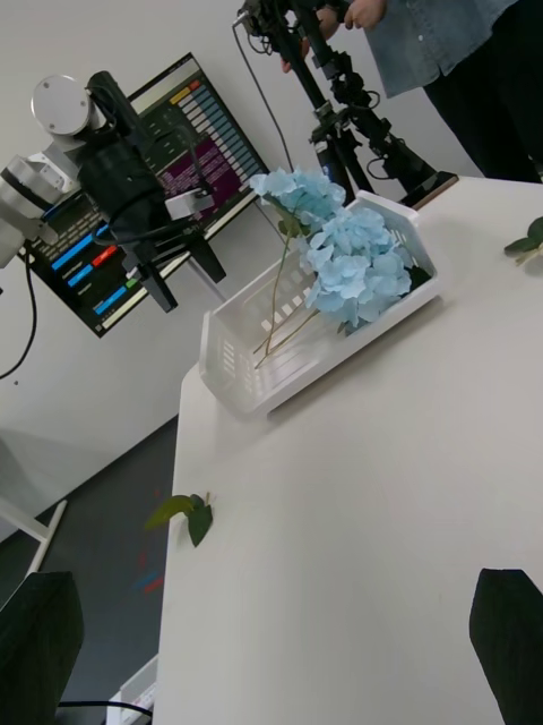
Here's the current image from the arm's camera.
The 3D distance between pixel (458, 611) and pixel (238, 248) comes to 2.19 meters.
From the lens, pixel (266, 152) is about 2.14 meters away.
Relative to the camera, pixel (421, 252) sits at a depth of 0.59 meters.
In camera coordinates, pixel (238, 248) has a depth of 2.34 meters.
